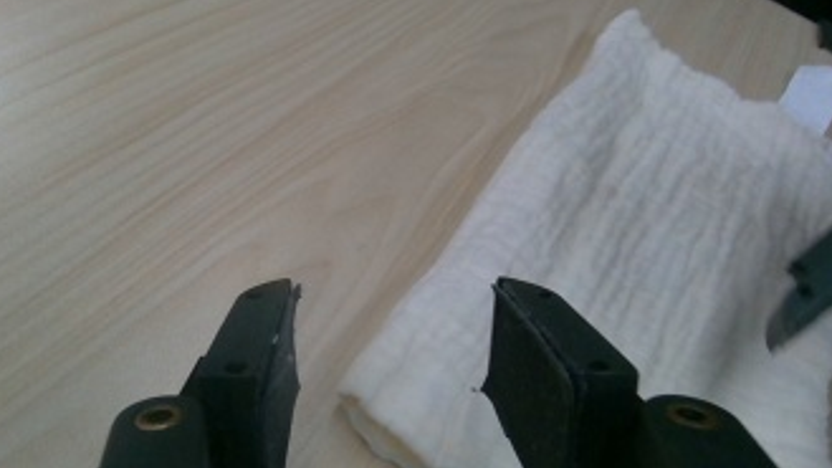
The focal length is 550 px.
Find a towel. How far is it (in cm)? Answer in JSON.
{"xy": [663, 190], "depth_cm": 23.0}
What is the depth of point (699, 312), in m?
0.200
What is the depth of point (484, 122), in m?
0.244
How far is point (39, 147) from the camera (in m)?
0.181
